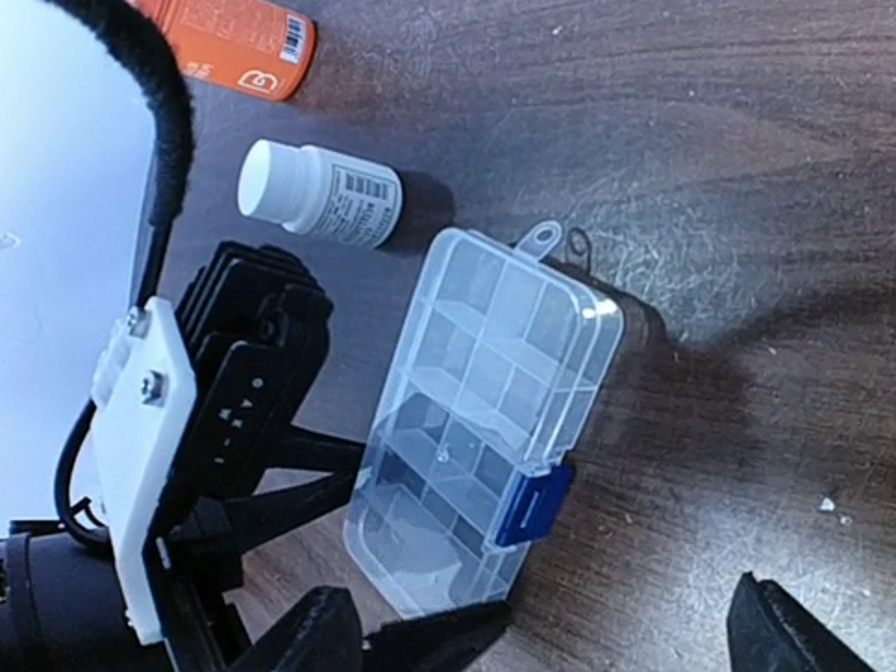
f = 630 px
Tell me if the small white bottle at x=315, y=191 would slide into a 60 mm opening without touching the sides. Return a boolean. true
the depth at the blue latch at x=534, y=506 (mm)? Its depth is about 172 mm.
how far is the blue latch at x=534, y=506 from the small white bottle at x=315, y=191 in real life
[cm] 13.1 cm or so.
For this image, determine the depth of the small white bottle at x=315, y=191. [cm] About 21.4 cm from the camera.
